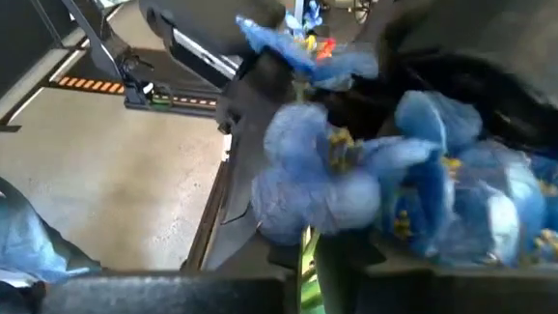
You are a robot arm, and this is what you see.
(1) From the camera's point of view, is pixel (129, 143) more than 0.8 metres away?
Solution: Yes.
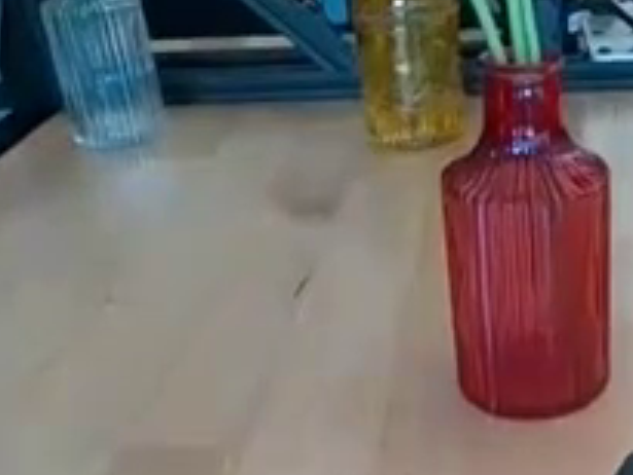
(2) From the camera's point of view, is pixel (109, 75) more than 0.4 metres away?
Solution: Yes.
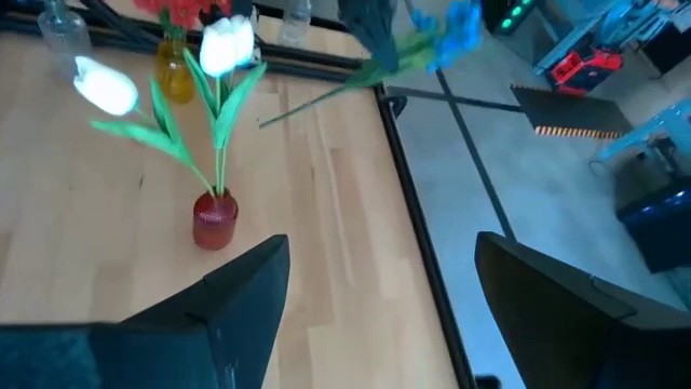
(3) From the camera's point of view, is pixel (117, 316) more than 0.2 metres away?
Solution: Yes.
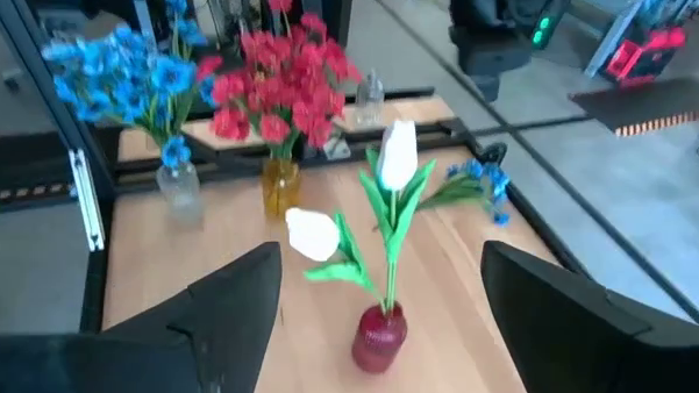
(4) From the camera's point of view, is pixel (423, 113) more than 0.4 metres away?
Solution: Yes.
